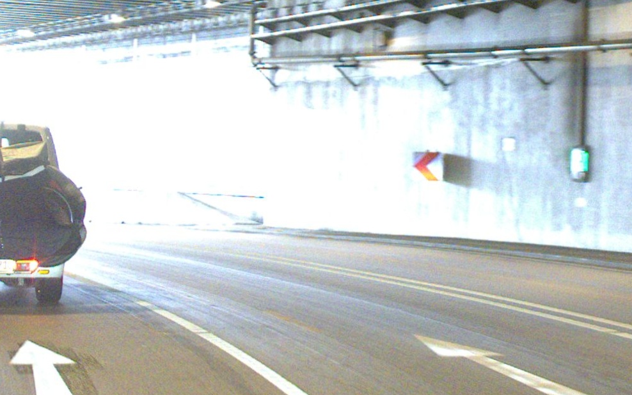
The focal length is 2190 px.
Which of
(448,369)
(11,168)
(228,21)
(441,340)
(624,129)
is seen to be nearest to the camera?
(448,369)

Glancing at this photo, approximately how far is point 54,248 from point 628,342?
221 inches

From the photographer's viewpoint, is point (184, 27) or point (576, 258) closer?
point (576, 258)

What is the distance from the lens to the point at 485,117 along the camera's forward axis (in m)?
38.0

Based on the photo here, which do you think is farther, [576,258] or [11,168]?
[576,258]

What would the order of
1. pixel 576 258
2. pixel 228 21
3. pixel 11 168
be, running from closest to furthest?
1. pixel 11 168
2. pixel 576 258
3. pixel 228 21

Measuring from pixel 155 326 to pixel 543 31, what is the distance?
697 inches

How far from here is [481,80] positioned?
38.1m

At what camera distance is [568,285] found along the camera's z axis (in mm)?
25125

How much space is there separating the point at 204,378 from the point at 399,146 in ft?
87.3

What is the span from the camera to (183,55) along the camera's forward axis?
56.1m

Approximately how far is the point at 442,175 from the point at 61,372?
23789 millimetres

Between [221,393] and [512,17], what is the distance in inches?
928

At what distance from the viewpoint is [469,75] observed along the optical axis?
38579 mm

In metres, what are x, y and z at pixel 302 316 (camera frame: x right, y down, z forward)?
(-0.13, 1.11, 20.60)

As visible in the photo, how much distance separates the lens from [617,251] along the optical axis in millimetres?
32200

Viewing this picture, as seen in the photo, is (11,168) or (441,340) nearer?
(441,340)

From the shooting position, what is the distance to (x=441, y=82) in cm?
3969

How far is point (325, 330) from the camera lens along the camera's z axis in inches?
748

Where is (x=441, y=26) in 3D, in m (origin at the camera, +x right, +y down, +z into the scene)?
(2.28, -3.08, 39.80)

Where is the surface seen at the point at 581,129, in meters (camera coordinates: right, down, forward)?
(4.16, -1.05, 34.37)

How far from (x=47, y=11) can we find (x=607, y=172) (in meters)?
24.1

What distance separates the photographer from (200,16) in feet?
181
